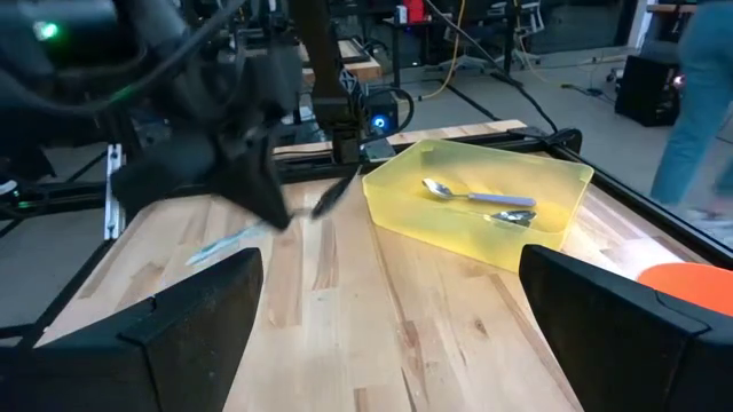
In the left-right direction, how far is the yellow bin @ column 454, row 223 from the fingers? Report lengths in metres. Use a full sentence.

The side offset from the fingertips to the yellow bin @ column 454, row 223 works out to 0.091 m right.

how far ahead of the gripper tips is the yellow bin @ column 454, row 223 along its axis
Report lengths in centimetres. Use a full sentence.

Moving straight along its axis, the tool tip reaches the level of the yellow bin @ column 454, row 223 after 30.3 cm.

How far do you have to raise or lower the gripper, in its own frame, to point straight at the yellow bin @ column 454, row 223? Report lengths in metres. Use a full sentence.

The gripper's vertical error to the yellow bin @ column 454, row 223, expressed in its own frame, is 0.117 m down.

